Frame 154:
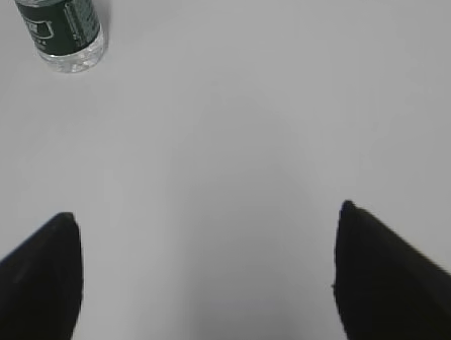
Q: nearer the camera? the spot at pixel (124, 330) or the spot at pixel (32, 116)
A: Of the two, the spot at pixel (124, 330) and the spot at pixel (32, 116), the one nearest the camera is the spot at pixel (124, 330).
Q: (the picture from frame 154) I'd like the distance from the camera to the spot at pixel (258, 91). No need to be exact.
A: Along the camera's viewing axis, the spot at pixel (258, 91) is 427 millimeters out.
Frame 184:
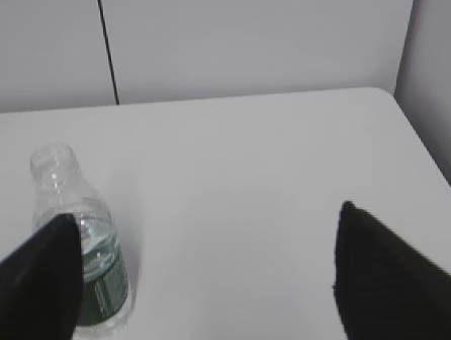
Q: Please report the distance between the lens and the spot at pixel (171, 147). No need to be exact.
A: Seen from the camera, the spot at pixel (171, 147) lies at a depth of 602 millimeters.
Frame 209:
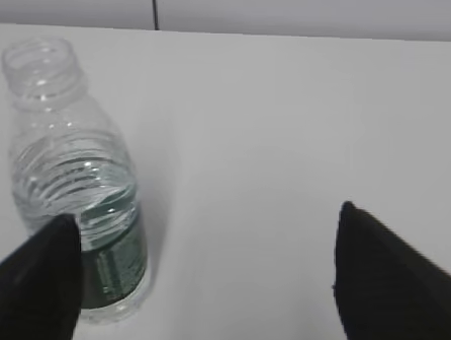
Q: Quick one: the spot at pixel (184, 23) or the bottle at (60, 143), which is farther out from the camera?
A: Looking at the bottle at (60, 143) and the spot at pixel (184, 23), the one further back is the spot at pixel (184, 23).
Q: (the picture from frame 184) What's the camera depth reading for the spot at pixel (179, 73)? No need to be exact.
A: The camera depth at the spot at pixel (179, 73) is 672 millimeters.
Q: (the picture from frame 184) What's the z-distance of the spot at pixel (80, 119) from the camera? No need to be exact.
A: The camera depth at the spot at pixel (80, 119) is 646 millimeters.
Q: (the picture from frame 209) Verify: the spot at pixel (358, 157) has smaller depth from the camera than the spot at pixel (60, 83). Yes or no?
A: No.
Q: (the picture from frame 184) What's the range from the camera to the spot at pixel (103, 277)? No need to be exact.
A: The distance between the lens and the spot at pixel (103, 277) is 376 millimeters.
